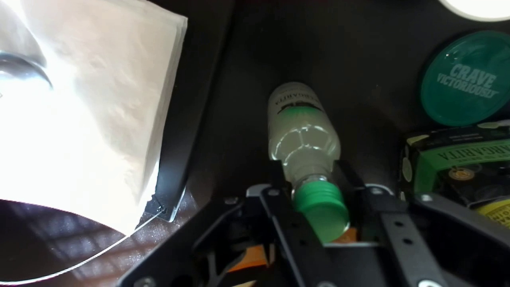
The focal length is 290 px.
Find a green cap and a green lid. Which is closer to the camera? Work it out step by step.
Green cap: at (320, 199), depth ≈ 13.3 cm
Green lid: at (466, 77), depth ≈ 26.3 cm
Compare the depths: 13.3 < 26.3
Answer: green cap
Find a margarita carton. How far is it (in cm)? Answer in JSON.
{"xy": [462, 160], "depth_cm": 23.7}
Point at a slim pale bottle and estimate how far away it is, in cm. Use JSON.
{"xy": [303, 128], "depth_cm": 18.4}
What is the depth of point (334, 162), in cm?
16.7
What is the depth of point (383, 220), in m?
0.099
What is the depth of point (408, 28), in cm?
24.7
